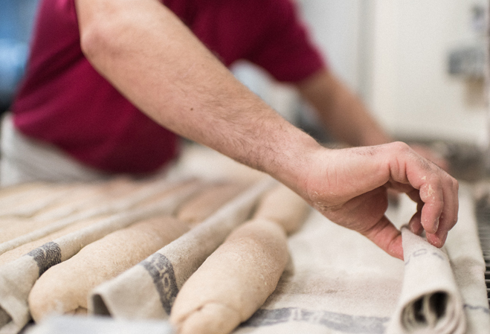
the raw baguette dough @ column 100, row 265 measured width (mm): 78
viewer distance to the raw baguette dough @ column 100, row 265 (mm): 618
